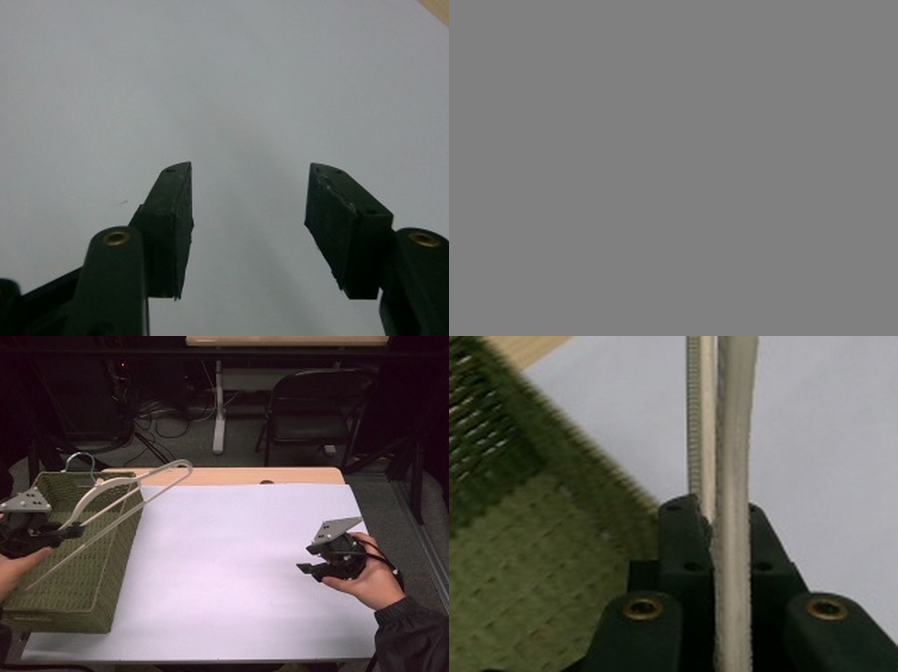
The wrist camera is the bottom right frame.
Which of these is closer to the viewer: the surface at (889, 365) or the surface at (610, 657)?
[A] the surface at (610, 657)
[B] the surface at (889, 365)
[A] the surface at (610, 657)
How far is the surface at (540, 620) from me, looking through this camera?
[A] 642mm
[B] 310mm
[B] 310mm
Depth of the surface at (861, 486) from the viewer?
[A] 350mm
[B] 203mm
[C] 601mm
[A] 350mm
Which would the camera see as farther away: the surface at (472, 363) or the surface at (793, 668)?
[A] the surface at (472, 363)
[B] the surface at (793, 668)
[A] the surface at (472, 363)
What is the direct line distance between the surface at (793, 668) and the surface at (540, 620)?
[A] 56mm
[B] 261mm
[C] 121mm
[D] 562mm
[B] 261mm
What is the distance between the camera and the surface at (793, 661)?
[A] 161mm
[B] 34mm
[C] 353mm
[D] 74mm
[D] 74mm
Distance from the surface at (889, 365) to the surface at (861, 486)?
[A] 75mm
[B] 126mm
[B] 126mm
